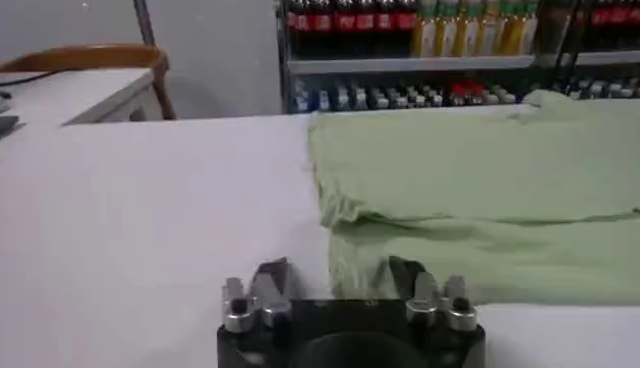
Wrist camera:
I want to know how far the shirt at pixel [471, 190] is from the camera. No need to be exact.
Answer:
About 0.31 meters from the camera.
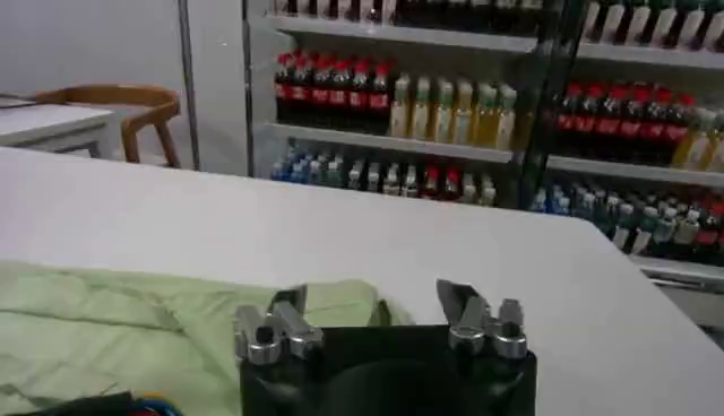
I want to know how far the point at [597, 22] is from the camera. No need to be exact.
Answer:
About 1.16 meters from the camera.
